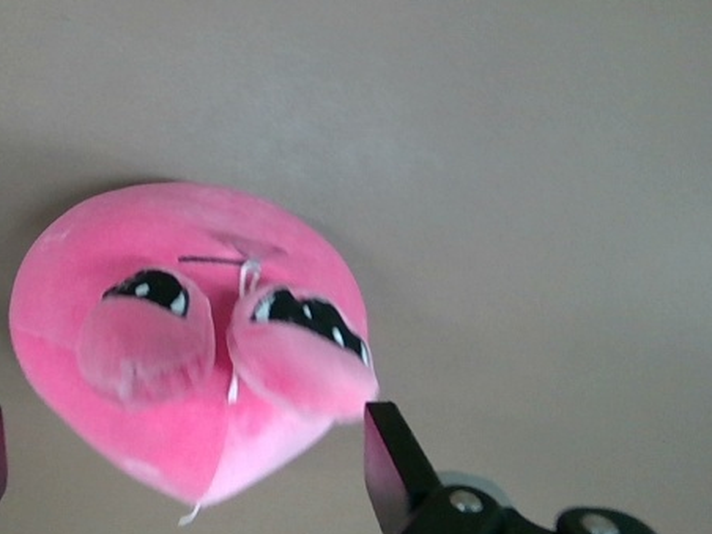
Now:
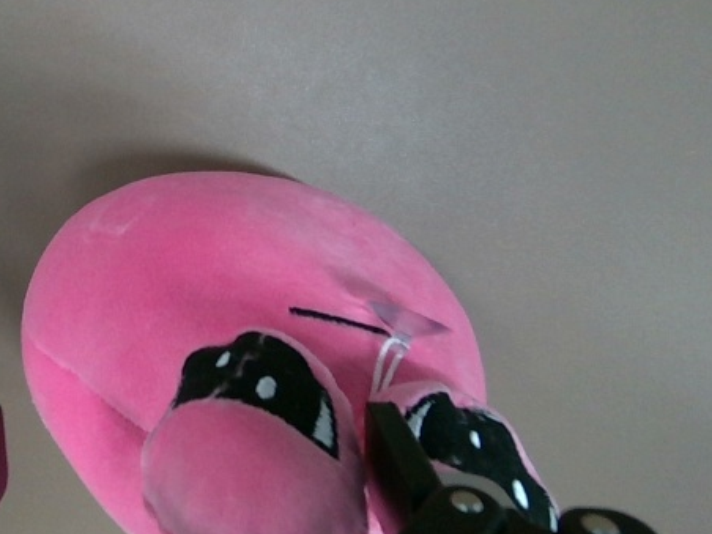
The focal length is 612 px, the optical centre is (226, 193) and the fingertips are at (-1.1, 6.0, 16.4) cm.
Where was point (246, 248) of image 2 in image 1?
[146, 226]
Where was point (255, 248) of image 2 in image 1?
[153, 225]
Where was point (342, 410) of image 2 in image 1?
[195, 297]
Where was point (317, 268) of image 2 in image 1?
[198, 231]
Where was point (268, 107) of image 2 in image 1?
[174, 136]
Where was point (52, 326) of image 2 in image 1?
[26, 310]
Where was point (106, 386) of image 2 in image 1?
[64, 336]
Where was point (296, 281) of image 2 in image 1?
[182, 240]
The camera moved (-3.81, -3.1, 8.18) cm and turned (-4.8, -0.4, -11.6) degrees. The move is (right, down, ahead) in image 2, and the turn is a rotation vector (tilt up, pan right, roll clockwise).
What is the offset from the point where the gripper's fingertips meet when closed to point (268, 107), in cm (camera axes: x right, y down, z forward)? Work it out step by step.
In image 1: (174, 136)
Lens distortion: small
With the camera's turn undone = (174, 136) rotated by (4.8, 0.4, 11.6) degrees = (196, 75)
Disparity in x = 196 - 268 = -72 px
Pixels from centre = 196 - 226 = -30 px
Depth = (focal length · move right - pixels from centre · move ahead) / disparity = (612 · (-3.81) - (-30) · 8.18) / (-72) = (-2331.72 - (-245.4)) / (-72) = -2086.32 / (-72) = 29.0 cm
Right of the camera = (x - centre x) · depth / focal length = (268 - 226) · 29.0 / 612 = 2.0 cm
Down from the camera = (y - centre y) · depth / focal length = (107 - 193) · 29.0 / 612 = -4.1 cm
From the fingertips = (right, down, depth) - fingertips = (2.0, -4.1, 29.0) - (-1.1, 6.0, 16.4) = (3.1, -10.1, 12.6) cm
Is that point where the fingertips would close? no
